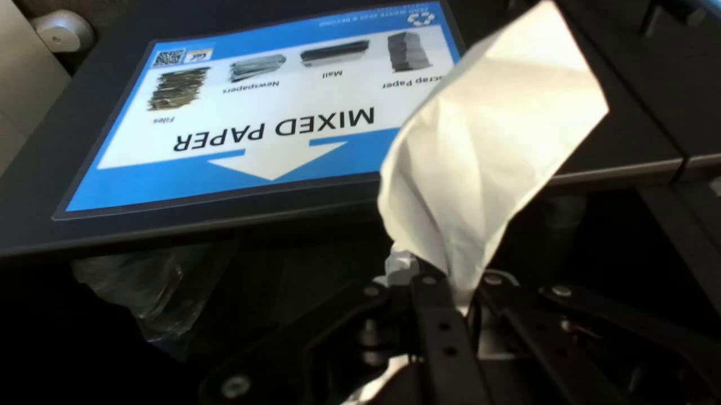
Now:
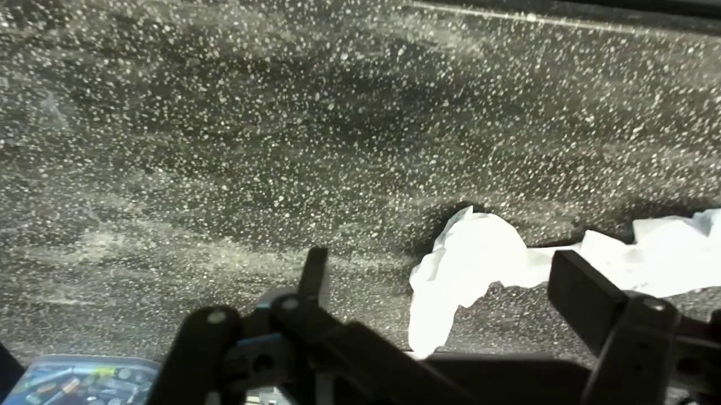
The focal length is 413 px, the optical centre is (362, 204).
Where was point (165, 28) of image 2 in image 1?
out of view
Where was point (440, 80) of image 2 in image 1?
out of view
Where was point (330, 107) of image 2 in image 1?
out of view
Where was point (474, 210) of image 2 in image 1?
out of view
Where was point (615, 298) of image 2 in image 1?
on the gripper
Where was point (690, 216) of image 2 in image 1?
out of view
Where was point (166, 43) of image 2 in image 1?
out of view
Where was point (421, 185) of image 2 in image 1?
out of view
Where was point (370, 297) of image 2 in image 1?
out of view
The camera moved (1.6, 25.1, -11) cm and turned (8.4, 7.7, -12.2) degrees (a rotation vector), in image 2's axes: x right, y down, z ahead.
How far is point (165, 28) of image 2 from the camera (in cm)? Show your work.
In image 1: out of view, so can't triangulate
Depth ~ 21.9 cm
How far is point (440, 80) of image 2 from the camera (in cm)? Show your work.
In image 1: out of view, so can't triangulate
Depth ~ 23.8 cm
